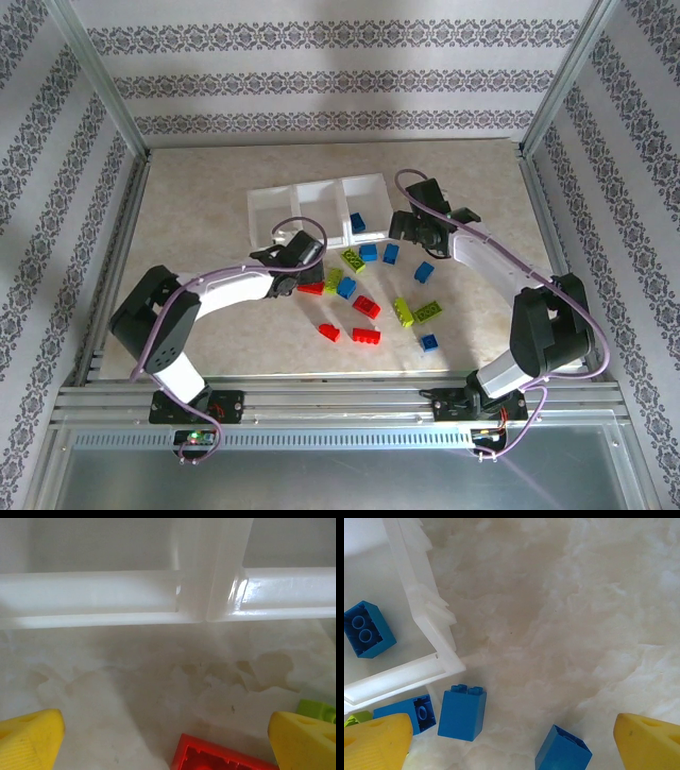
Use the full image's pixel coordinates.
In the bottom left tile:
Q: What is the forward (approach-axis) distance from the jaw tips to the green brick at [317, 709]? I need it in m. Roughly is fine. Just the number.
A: 0.03
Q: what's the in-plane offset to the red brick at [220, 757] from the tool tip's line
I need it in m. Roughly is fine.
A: 0.03 right; 0.04 down
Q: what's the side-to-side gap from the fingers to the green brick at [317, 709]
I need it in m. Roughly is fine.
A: 0.09 right
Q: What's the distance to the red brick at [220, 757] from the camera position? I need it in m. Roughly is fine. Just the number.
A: 0.12
